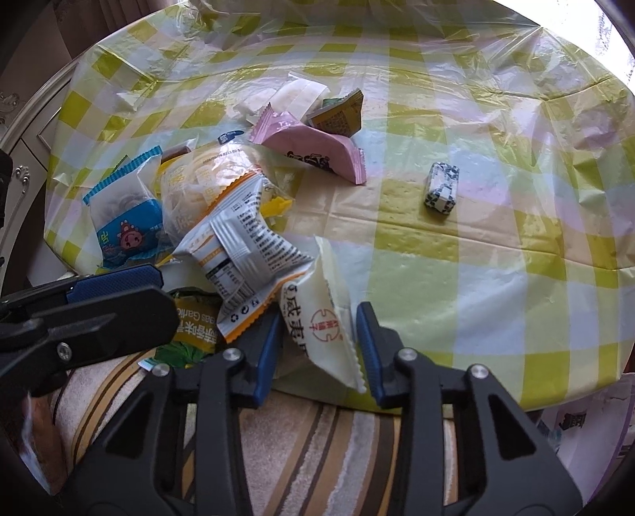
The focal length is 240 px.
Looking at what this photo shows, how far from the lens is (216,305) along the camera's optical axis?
0.116 m

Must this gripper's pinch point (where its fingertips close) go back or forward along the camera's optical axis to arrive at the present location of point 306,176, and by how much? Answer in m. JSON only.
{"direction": "forward", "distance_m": 0.042}

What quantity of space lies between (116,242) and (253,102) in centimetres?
17.4

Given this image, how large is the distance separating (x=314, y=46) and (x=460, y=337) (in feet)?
1.489

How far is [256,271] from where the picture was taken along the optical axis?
10.7cm

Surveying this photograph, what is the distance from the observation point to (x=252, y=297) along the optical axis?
109 millimetres

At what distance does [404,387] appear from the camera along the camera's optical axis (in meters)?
0.066

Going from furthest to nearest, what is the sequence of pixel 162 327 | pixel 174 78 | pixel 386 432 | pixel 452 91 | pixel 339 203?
1. pixel 174 78
2. pixel 452 91
3. pixel 339 203
4. pixel 386 432
5. pixel 162 327

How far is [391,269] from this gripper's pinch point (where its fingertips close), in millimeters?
47

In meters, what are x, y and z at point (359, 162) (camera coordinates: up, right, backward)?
(0.062, 0.028, -0.169)

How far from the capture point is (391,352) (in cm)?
7.9

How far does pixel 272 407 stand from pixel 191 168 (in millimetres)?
146

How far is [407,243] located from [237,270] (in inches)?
3.91

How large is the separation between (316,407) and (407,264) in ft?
0.311

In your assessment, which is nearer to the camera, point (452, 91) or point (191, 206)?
point (191, 206)

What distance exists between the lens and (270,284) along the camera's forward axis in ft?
0.356

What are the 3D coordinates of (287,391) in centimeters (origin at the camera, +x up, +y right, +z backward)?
(-7.6, -1.8, -11.2)

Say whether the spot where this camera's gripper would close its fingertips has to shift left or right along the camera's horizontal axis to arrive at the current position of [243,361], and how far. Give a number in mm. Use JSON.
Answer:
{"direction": "left", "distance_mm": 28}

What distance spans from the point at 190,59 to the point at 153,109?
0.170 m

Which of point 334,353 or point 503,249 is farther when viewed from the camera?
point 503,249

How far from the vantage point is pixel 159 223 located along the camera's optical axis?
0.138 metres

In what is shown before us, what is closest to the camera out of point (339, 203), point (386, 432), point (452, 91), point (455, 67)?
point (386, 432)

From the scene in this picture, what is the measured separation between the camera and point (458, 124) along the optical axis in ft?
0.633

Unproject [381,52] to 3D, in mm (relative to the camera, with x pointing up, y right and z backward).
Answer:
(312, 97, -289)

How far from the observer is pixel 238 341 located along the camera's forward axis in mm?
86

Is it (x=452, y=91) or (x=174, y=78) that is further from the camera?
(x=174, y=78)

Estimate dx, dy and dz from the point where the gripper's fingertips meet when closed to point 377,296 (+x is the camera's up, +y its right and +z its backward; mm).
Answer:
(9, 30, -1)
